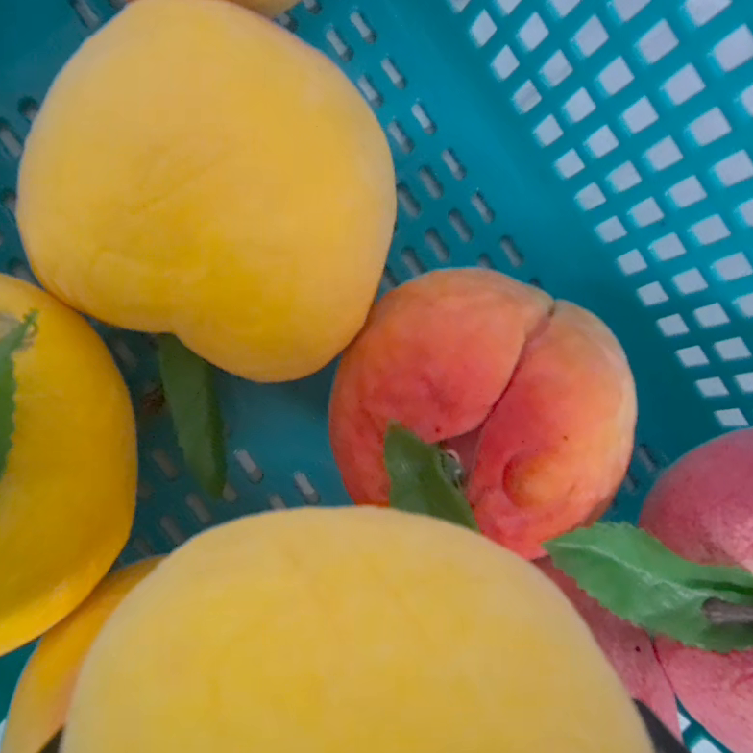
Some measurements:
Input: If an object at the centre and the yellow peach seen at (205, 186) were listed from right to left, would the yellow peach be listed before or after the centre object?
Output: after
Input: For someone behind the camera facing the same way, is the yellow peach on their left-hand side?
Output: yes
